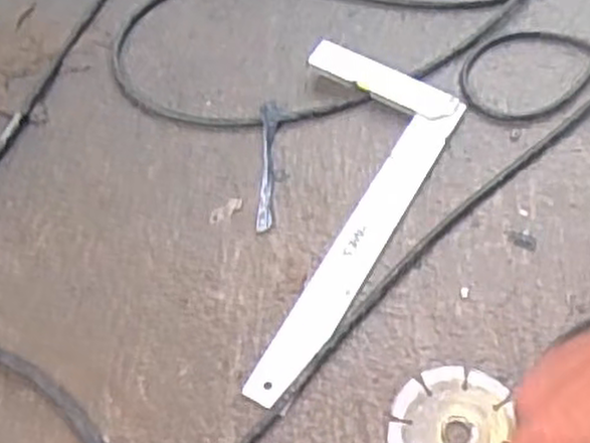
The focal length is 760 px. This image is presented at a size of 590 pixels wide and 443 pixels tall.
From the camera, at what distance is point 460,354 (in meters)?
0.630

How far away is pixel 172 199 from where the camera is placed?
740 mm

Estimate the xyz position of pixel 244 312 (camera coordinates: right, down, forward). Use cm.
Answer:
(-4.3, 7.9, 67.1)

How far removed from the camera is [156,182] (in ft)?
2.466

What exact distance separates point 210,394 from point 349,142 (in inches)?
11.10

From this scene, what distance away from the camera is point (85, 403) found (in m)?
0.641

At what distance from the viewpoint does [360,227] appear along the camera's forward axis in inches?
27.51

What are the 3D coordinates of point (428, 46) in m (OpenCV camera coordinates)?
(0.144, -0.188, 0.810)

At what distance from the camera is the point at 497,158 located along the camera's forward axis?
28.75 inches

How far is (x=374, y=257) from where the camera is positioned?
2.254 ft

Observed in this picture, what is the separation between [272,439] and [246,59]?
416 millimetres

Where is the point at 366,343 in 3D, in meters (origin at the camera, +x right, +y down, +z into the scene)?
(0.060, 0.103, 0.641)

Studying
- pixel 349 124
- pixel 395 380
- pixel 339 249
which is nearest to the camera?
pixel 395 380

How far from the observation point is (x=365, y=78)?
2.542 ft

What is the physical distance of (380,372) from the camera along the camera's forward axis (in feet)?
2.062

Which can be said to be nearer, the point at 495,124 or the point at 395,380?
the point at 395,380

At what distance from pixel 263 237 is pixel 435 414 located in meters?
0.224

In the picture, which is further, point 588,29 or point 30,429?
point 588,29

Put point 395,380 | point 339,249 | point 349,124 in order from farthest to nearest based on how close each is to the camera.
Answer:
point 349,124
point 339,249
point 395,380

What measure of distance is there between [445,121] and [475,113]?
0.035 metres

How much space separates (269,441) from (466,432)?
155 mm

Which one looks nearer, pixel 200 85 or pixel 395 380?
pixel 395 380

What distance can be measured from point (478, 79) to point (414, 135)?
0.338 ft
